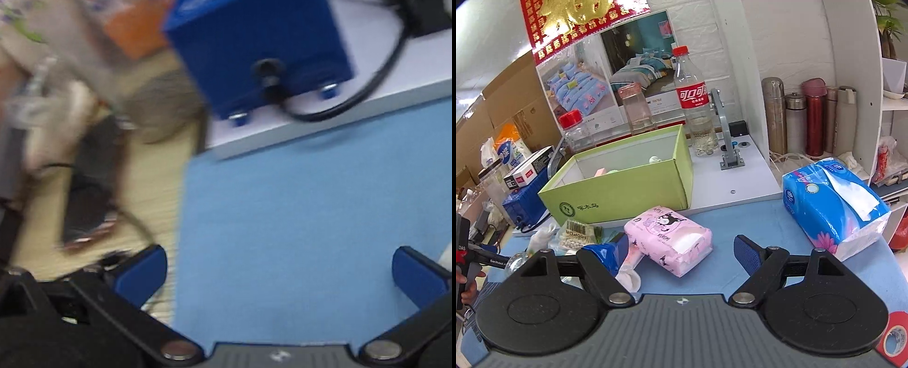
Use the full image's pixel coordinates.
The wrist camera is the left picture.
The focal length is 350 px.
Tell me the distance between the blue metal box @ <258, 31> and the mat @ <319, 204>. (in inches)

4.0

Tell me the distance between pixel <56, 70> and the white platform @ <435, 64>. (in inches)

14.7

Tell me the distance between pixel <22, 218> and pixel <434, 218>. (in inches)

16.1

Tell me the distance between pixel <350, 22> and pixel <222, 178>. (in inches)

6.0

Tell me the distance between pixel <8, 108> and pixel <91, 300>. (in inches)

12.5

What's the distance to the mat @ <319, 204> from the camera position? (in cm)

18.2

